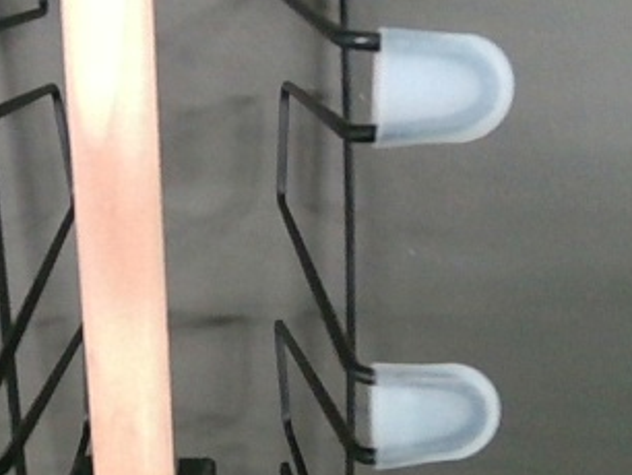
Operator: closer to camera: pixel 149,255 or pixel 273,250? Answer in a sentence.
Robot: Pixel 149,255 is closest.
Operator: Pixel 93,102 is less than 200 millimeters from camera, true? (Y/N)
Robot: Y
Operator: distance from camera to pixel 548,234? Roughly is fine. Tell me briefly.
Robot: Approximately 334 millimeters.
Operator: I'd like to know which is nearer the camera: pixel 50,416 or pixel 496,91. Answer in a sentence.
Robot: Pixel 496,91 is closer to the camera.
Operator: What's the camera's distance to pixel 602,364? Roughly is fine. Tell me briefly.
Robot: 355 millimeters, roughly.
